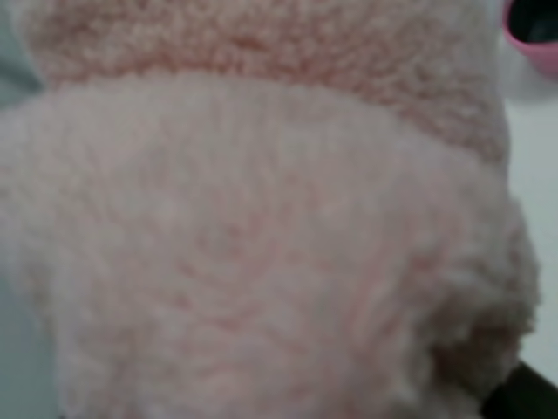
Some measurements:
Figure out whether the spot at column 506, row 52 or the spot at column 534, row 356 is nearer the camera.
The spot at column 534, row 356.
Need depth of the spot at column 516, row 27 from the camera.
471mm.
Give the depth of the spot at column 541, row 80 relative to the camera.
446mm.
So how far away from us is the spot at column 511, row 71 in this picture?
467mm.
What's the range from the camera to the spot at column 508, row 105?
457mm.
